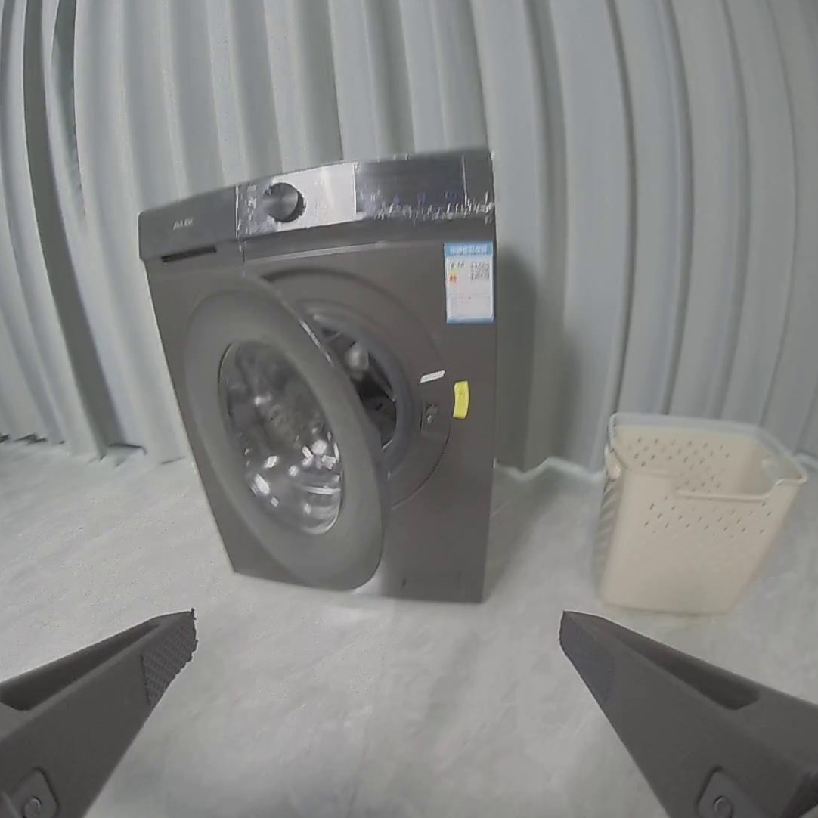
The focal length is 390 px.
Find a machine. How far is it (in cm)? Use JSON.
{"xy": [325, 305], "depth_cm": 59.7}
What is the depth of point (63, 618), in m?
0.780
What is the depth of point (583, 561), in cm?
86.8
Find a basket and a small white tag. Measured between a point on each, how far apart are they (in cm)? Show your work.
Basket: pixel (713, 510), depth ≈ 55.9 cm
Small white tag: pixel (466, 260), depth ≈ 51.7 cm
Difference across the image ≈ 62.5 cm
Depth difference = 55.9 - 51.7 = 4.2 cm
Distance = √(difference across the image² + depth difference²) = √(62.5² + 4.2²) = 62.6 cm
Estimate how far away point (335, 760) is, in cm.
51.2
